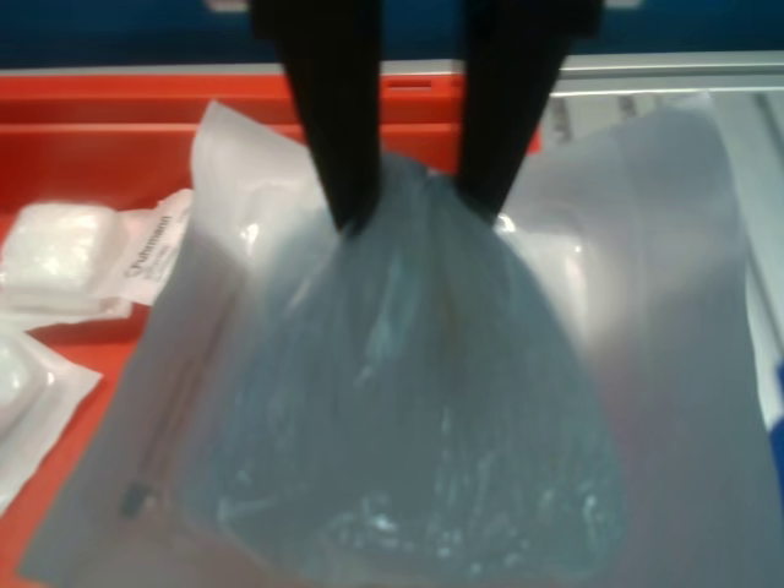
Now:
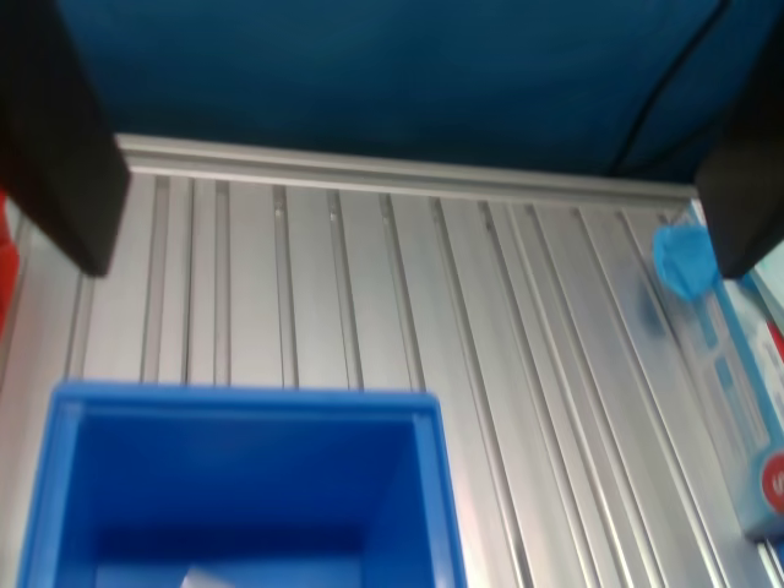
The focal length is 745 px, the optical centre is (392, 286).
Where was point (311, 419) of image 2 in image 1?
out of view
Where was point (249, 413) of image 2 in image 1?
out of view
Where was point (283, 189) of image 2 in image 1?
[760, 99]
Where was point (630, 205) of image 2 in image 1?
out of view
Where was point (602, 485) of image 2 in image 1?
out of view
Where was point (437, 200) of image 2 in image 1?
out of view
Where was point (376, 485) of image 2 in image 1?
out of view
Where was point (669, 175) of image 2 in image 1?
out of view
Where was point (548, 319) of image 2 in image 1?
out of view
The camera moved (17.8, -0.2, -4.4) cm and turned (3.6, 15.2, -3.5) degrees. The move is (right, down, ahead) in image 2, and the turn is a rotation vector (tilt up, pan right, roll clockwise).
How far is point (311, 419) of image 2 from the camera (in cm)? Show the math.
Match in image 1: out of view, so can't triangulate
Depth: about 29.9 cm
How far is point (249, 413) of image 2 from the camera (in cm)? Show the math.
Match in image 1: out of view, so can't triangulate
Depth: about 29.5 cm
